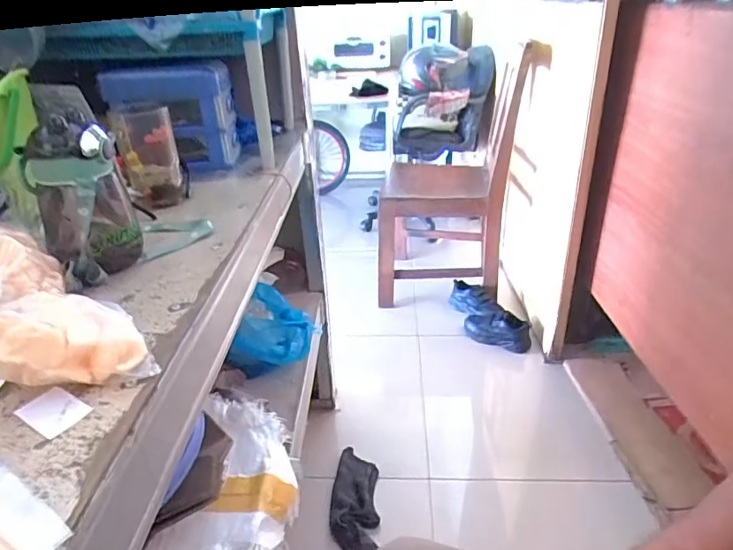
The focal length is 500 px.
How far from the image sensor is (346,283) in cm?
181.8

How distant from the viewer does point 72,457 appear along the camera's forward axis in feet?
1.053

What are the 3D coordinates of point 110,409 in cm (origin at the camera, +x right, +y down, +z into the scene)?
(-18.1, 9.6, 35.5)

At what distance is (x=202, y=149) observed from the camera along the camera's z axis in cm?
80.8

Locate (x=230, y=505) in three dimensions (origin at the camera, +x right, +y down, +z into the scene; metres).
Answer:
(-0.158, 0.268, 0.581)

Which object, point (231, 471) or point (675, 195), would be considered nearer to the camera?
point (231, 471)

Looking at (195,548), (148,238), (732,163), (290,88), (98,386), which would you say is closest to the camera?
(98,386)

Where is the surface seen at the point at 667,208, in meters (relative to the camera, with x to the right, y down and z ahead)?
(0.631, -0.140, 1.048)

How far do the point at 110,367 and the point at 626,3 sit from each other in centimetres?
131.4

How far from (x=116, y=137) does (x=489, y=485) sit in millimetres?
1103

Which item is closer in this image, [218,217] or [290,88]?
[218,217]

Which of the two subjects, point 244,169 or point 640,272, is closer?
point 244,169

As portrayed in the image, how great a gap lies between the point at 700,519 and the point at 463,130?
90.65 inches

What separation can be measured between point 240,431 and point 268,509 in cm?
12.0

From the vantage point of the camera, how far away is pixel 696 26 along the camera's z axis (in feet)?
3.094

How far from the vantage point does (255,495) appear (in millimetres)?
584

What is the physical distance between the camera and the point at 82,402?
0.363 meters

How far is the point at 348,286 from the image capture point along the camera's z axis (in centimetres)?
180.4

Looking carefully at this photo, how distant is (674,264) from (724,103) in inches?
12.71

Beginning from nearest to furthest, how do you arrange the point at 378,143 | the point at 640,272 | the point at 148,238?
the point at 148,238, the point at 640,272, the point at 378,143

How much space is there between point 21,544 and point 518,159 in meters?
1.838

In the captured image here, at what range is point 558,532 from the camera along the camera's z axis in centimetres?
121.1

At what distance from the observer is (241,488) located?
1.956ft
